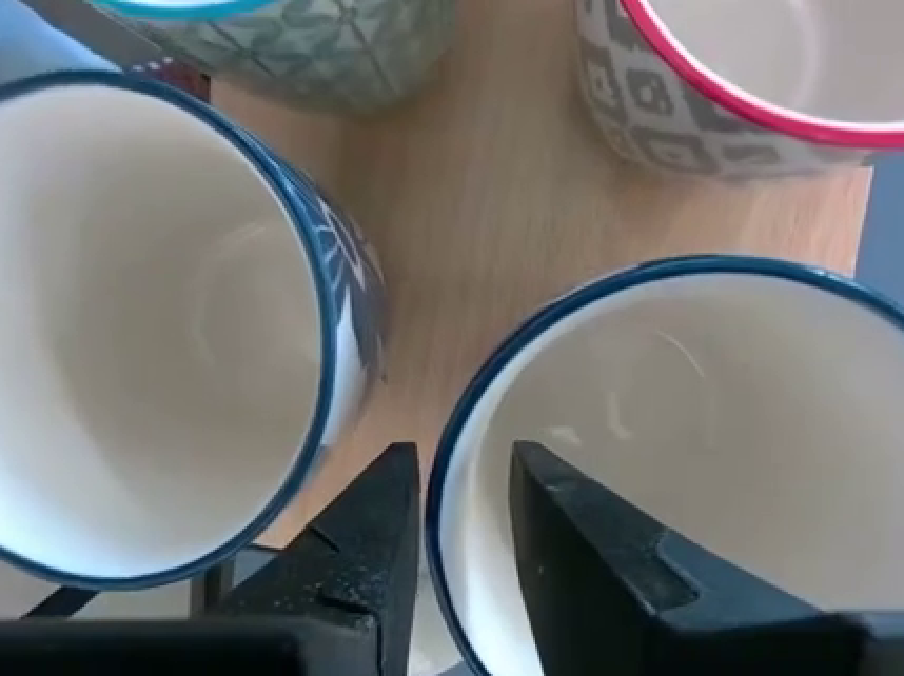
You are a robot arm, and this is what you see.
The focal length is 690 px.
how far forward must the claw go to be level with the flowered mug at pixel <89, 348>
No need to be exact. 54mm
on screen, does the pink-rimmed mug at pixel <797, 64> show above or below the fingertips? above
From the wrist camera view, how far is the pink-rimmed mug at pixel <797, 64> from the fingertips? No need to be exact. 172mm
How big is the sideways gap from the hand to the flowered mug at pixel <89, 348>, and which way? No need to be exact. left: 86mm
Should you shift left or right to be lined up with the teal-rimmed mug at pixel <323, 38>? left
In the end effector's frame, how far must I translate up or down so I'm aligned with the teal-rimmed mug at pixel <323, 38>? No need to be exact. up: 68mm
